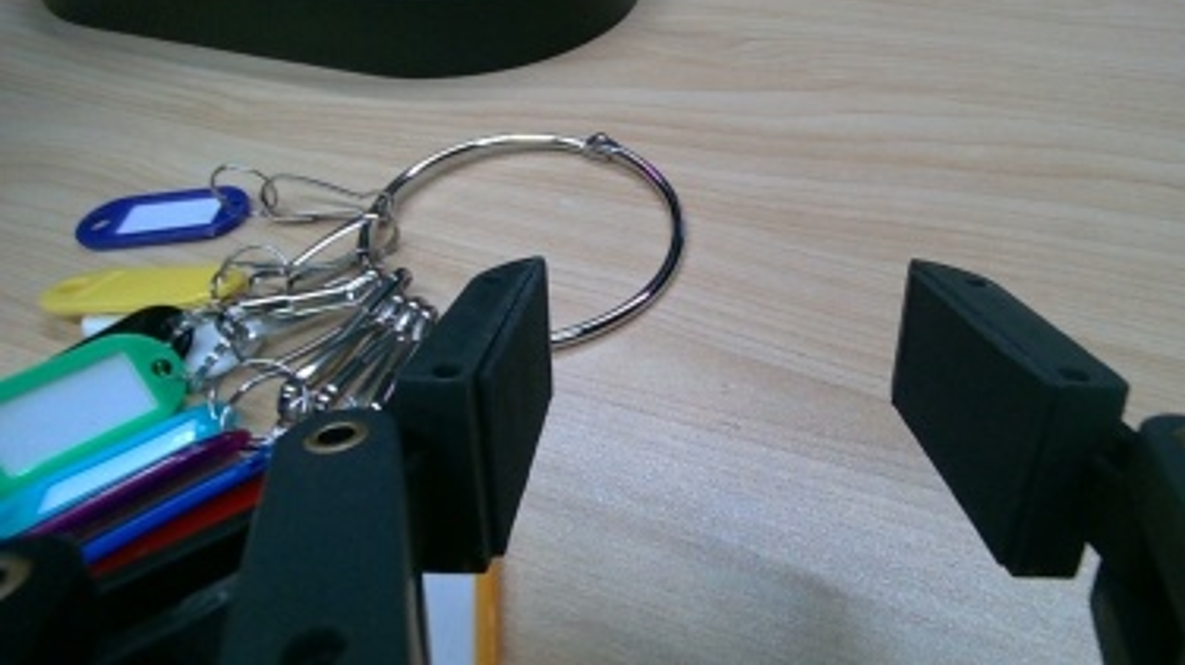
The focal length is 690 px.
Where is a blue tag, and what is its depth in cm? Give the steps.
Location: (187, 215)
Opposite edges: (76, 227), (248, 209)
Span in the image = √((248 − 76)² + (227 − 209)²) = 173 px
True span ≈ 4.9 cm
Distance from the camera = focal length × true span ÷ span in the image = 690 × 4.9 ÷ 173 = 19.5 cm
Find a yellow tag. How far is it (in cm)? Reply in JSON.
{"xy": [118, 291], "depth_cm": 16.8}
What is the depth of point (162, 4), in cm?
26.3
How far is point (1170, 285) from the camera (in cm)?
17.1
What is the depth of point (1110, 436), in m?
0.07
